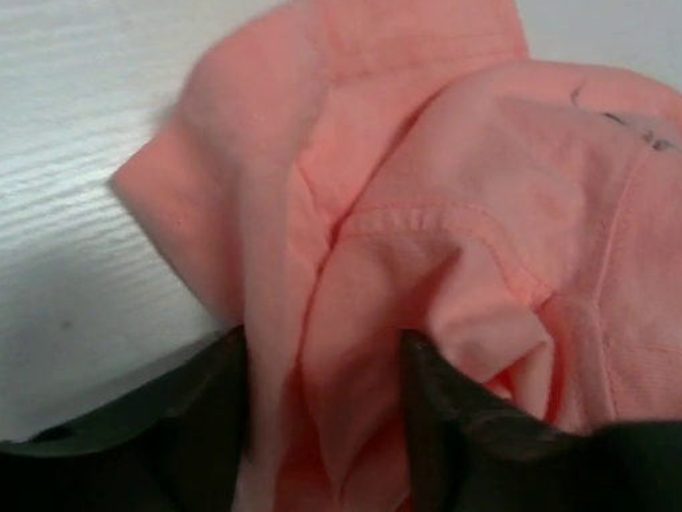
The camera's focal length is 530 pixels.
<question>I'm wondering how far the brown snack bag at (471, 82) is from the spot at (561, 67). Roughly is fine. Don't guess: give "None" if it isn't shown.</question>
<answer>None</answer>
